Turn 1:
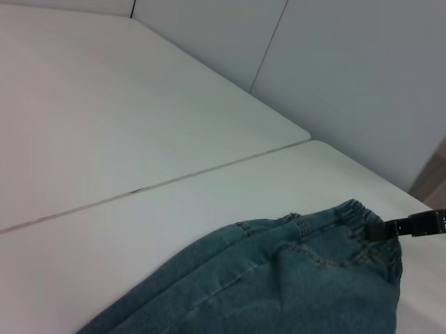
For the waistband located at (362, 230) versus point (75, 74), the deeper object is point (75, 74).
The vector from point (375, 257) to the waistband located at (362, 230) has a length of 5.1 centimeters.
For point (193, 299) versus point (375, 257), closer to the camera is point (193, 299).
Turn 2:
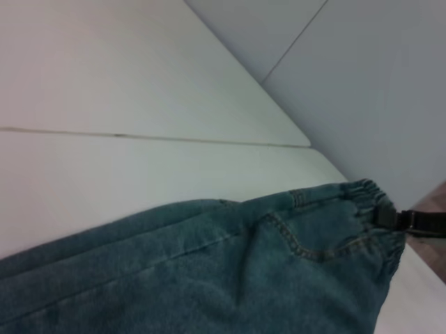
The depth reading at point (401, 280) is 60.7 centimeters.
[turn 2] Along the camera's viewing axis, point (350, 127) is 79.8 centimeters out.
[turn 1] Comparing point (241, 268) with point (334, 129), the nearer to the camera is point (241, 268).
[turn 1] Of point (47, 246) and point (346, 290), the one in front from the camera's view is point (47, 246).
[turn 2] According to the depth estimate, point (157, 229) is 35.5 centimeters from the camera.
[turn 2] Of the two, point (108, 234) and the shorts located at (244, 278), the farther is the shorts located at (244, 278).
